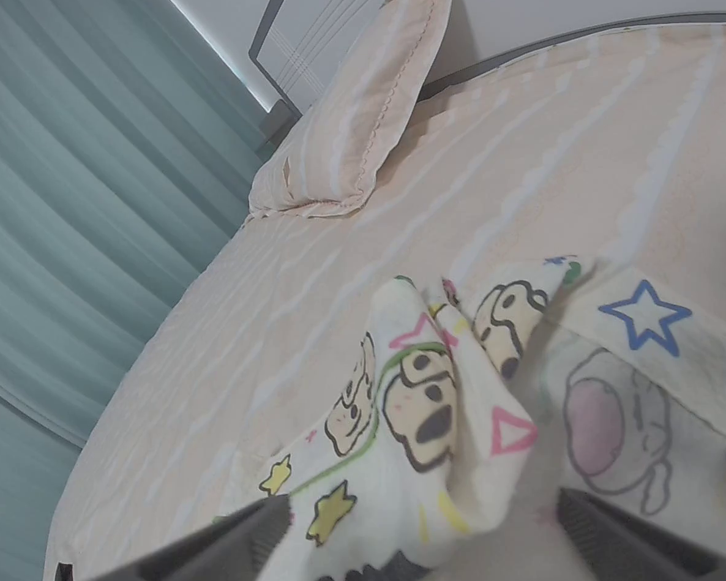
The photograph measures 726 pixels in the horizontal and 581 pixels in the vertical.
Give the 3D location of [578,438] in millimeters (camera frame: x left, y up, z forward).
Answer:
(-65, -44, 75)

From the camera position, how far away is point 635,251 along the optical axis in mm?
104

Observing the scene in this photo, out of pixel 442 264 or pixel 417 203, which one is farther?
pixel 417 203

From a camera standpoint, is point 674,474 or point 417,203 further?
point 417,203

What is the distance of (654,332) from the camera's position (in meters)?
0.072

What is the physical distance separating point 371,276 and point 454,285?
0.077 m

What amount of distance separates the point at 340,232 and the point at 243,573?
1.002 ft

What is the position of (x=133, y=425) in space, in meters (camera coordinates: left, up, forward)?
(0.407, -0.213, 0.463)

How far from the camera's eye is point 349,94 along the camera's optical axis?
41.3cm

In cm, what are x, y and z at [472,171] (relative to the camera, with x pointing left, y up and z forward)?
(-8.8, 10.2, 25.0)

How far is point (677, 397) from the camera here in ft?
0.200

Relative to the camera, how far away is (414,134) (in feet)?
1.473

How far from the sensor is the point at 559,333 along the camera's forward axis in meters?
0.099

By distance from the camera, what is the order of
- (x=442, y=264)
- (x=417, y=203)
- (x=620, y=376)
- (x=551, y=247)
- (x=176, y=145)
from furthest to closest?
(x=176, y=145), (x=417, y=203), (x=442, y=264), (x=551, y=247), (x=620, y=376)

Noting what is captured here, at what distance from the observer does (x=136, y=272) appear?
126.5 cm

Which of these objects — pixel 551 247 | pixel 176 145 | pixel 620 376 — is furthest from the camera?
pixel 176 145

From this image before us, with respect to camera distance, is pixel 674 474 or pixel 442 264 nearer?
pixel 674 474

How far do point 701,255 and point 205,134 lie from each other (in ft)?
5.476

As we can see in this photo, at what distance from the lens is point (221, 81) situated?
1296mm

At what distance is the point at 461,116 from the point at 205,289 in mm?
658

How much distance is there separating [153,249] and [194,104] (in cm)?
65.3

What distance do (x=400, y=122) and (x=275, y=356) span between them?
0.344 m

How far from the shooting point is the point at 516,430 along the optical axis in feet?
0.213
